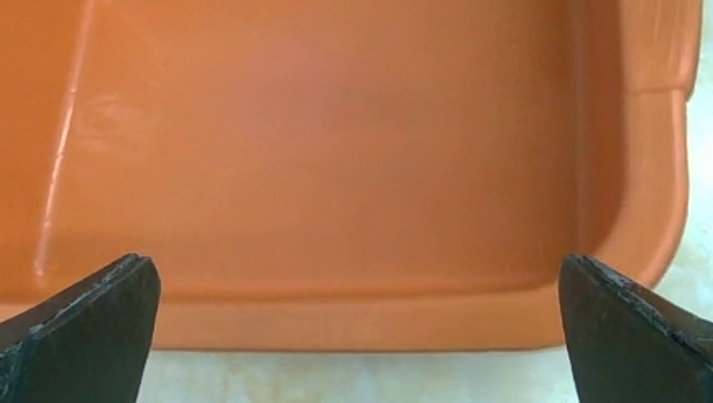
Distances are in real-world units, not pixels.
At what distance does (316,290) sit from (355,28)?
0.141 meters

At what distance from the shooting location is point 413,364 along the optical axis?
368 millimetres

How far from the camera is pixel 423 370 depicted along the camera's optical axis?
36.7 cm

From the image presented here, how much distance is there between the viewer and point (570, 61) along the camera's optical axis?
12.95 inches

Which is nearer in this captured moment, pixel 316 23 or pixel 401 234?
pixel 401 234

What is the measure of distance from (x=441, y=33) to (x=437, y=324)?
0.618ft

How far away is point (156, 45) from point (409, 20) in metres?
0.162

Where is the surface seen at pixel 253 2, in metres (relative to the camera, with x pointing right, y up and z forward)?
(-0.060, 0.117, 0.412)

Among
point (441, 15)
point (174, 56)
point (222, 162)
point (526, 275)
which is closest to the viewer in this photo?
point (526, 275)

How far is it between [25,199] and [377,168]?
8.42 inches

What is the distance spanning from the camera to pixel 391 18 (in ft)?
1.227

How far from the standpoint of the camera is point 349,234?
35.3 cm

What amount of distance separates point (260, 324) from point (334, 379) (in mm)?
143

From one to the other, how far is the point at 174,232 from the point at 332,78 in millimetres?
121

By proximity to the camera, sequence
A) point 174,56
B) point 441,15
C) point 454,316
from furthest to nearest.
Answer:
point 174,56 > point 441,15 > point 454,316

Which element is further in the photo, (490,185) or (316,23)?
(316,23)

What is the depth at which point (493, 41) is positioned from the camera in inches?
13.72

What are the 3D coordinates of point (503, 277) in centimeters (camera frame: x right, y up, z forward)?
(6.5, -3.3, 31.7)

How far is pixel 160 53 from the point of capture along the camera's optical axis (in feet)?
1.405

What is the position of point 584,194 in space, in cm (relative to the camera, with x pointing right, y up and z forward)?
(9.8, 0.3, 30.5)

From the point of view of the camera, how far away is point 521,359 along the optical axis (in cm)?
36.0

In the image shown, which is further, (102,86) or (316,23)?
(102,86)

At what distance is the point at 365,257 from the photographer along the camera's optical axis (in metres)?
0.346
